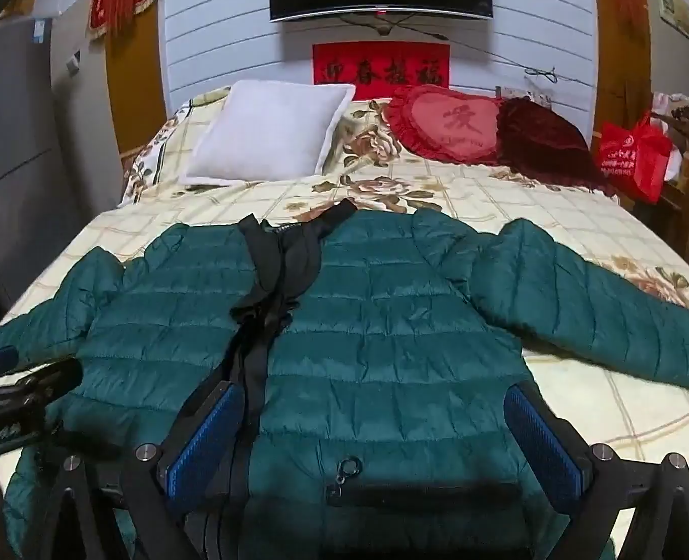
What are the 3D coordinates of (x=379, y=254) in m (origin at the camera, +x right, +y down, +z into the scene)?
(0.038, -0.028, 0.340)

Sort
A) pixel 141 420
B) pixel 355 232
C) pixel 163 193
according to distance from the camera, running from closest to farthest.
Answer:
pixel 141 420
pixel 355 232
pixel 163 193

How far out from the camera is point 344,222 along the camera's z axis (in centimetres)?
40.2

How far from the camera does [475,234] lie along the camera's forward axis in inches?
13.61

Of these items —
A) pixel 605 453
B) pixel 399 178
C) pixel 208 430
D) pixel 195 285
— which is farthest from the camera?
pixel 399 178

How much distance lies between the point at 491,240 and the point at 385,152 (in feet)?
2.319

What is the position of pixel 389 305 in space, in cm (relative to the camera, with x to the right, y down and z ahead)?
(4.0, 2.3, 27.1)

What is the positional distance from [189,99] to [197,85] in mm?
69

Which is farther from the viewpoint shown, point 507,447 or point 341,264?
point 341,264

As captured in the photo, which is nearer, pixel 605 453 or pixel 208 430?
pixel 605 453

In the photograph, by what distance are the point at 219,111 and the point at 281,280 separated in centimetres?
86.0

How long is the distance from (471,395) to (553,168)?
96.3 cm

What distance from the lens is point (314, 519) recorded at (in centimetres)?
12.6

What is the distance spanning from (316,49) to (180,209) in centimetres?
77.0

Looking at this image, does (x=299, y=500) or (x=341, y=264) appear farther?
(x=341, y=264)

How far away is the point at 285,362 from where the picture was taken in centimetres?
22.0

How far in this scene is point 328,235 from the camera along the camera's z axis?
0.378m

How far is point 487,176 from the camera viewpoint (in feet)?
2.441

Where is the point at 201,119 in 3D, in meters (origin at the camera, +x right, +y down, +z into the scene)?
(-0.481, -0.531, 0.851)

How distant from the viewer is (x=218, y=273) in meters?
0.332

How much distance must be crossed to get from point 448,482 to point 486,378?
0.278 feet

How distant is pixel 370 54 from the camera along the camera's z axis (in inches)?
35.17

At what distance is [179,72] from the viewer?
0.934 meters
